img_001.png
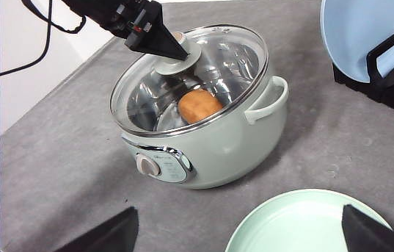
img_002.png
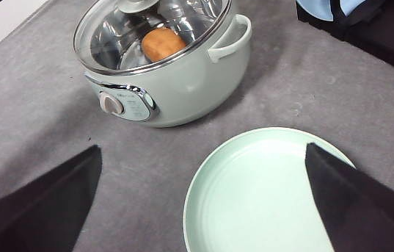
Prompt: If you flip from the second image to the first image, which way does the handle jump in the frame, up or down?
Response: down

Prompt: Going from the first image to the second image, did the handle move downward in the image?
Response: no

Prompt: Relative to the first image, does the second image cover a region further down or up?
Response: down

